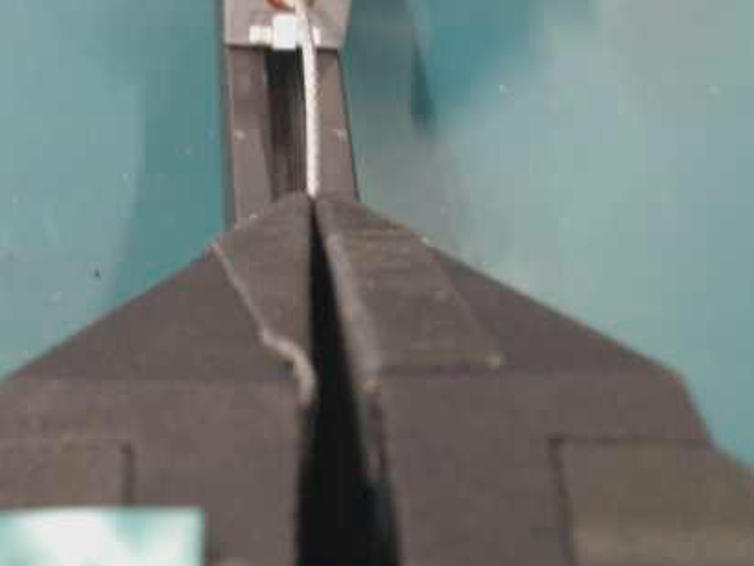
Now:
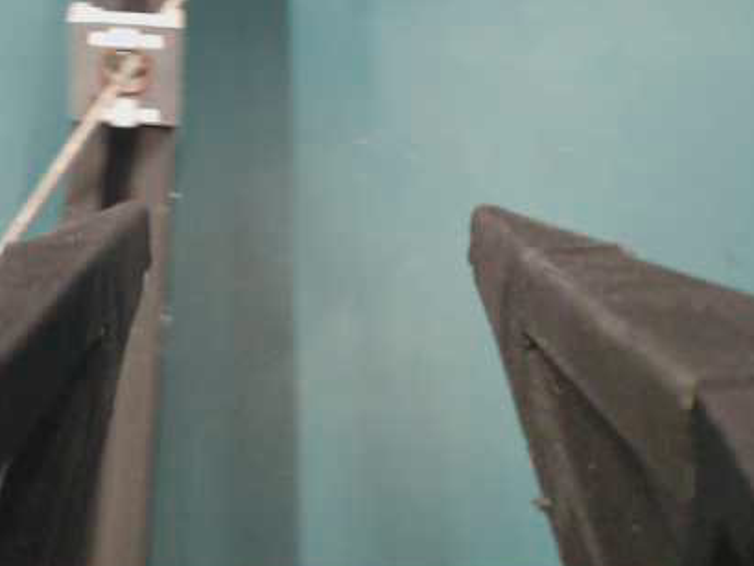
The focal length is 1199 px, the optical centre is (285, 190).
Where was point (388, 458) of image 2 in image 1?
hidden
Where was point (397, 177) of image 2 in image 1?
[548, 122]
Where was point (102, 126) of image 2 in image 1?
[261, 49]
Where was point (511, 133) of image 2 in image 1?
[661, 75]
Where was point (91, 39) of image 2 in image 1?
out of view
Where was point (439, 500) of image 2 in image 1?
hidden
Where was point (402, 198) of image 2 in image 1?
[557, 142]
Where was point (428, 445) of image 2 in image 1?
hidden
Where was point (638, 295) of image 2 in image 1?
on the gripper
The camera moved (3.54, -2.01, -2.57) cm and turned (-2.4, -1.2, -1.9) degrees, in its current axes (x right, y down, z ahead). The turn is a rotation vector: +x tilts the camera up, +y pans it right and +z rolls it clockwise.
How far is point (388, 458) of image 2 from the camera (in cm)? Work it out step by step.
Same point in image 1: hidden, so can't triangulate
Estimated depth ≈ 23.2 cm
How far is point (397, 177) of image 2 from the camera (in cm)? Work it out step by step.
Same point in image 1: (548, 122)
Lens distortion: small
Corrected for the turn = (548, 122) rotated by (2.4, 1.2, 1.9) degrees = (578, 80)
Parallax in x = 578 − 397 = 181 px
Pixels from centre = 578 − 285 = 293 px
Depth = (focal length × move right − pixels from centre × move ahead) ÷ parallax = (1199 × 3.54 − 293 × (-2.57)) ÷ 181 = (4244.46 − (-753.01)) ÷ 181 = 4997.47 ÷ 181 = 27.6 cm
